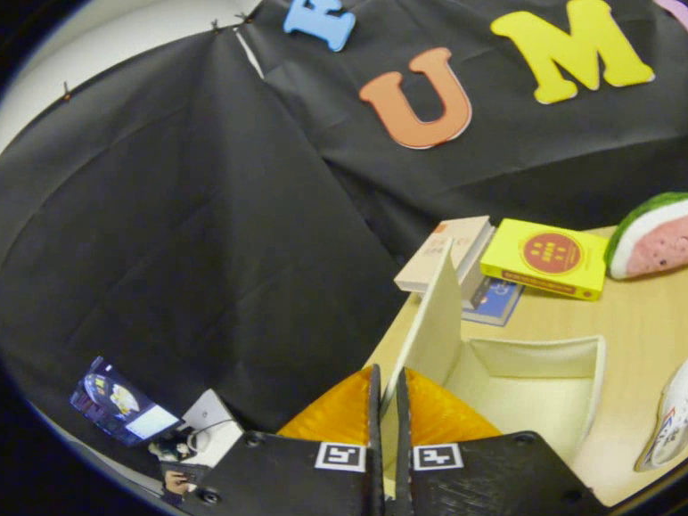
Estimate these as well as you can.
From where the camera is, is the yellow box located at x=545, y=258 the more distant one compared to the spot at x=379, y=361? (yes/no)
No
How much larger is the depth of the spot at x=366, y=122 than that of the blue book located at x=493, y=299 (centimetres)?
32.6
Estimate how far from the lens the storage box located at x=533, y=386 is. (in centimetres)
33.3
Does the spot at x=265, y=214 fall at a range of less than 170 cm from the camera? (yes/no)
Yes
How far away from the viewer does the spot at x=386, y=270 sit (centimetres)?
113.8
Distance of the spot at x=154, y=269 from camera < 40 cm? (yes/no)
No
